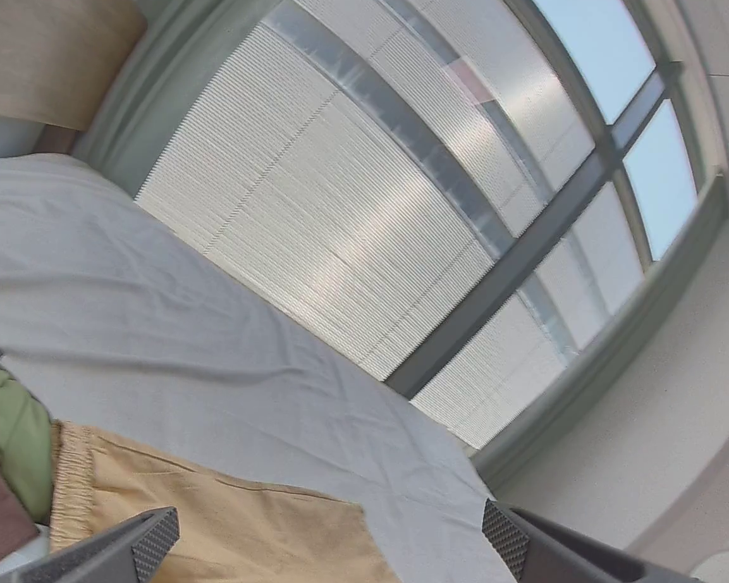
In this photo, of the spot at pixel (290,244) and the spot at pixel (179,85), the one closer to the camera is the spot at pixel (179,85).
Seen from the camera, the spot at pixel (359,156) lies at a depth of 46.3 inches.
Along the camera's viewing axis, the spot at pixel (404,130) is 47.1 inches out.
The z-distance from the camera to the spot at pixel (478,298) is 57.6 inches.
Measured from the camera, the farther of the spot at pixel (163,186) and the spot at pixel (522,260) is the spot at pixel (522,260).
